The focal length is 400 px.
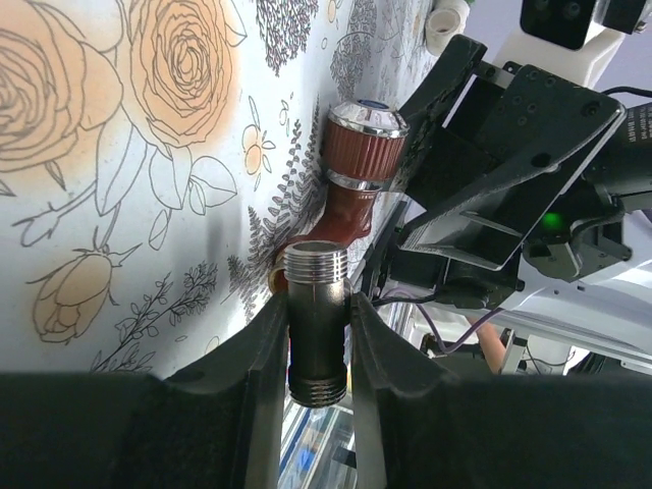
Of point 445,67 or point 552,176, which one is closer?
point 552,176

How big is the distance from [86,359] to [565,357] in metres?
1.05

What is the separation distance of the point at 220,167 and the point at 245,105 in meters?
0.02

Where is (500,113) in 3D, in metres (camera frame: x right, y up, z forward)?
(0.099, 0.078, 0.225)

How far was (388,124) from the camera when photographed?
0.575 ft

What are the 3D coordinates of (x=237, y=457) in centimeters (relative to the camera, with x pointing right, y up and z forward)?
(-1.5, -3.4, 6.4)

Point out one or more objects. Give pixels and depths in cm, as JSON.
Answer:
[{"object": "dark red-brown faucet", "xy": [360, 153], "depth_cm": 17.6}]

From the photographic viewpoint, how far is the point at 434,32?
391 millimetres

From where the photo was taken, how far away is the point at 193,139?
101 mm

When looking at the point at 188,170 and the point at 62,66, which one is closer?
the point at 62,66

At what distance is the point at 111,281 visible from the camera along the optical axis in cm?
8.6

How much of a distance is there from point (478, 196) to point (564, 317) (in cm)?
32.0

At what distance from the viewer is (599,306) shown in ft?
1.32

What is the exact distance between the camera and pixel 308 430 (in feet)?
1.04

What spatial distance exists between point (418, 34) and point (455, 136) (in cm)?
19.0

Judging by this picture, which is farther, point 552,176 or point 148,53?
point 552,176

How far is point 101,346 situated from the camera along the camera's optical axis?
0.09 m

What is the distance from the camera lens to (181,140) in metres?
0.10
